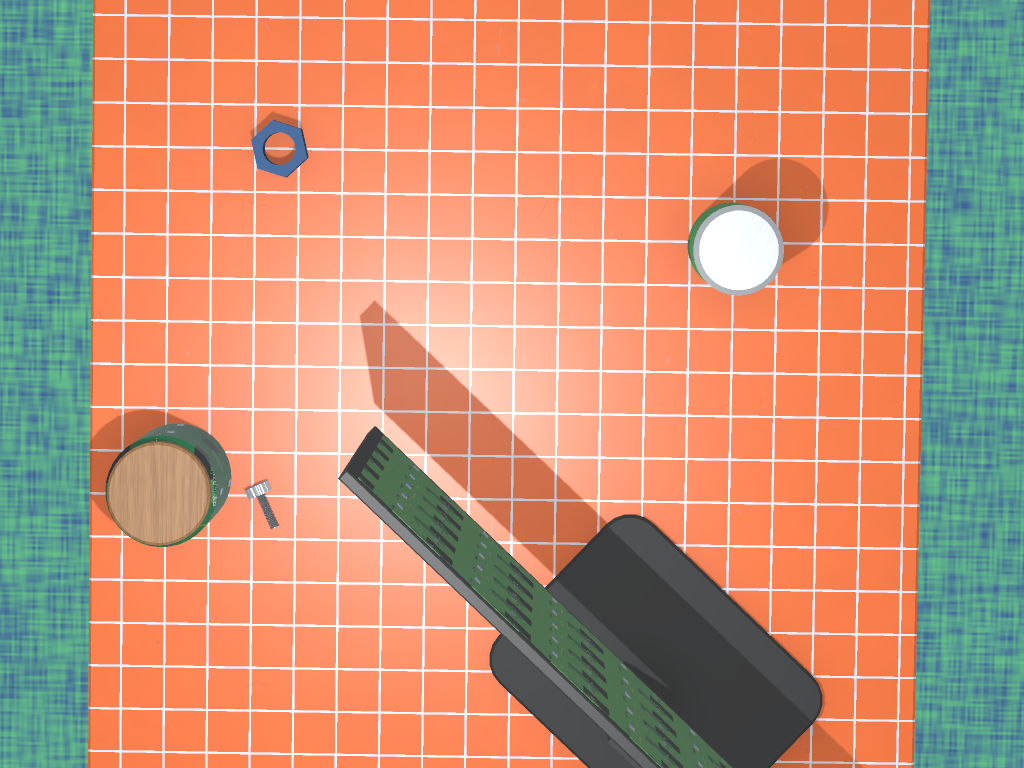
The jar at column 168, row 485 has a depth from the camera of 9 ft.
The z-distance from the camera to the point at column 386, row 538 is 9 ft.
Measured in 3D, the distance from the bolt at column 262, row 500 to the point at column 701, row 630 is 1 ft.
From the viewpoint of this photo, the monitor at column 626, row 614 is 9 ft away.
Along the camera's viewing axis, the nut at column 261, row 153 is 9 ft out.
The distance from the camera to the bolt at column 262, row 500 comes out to 9 ft.
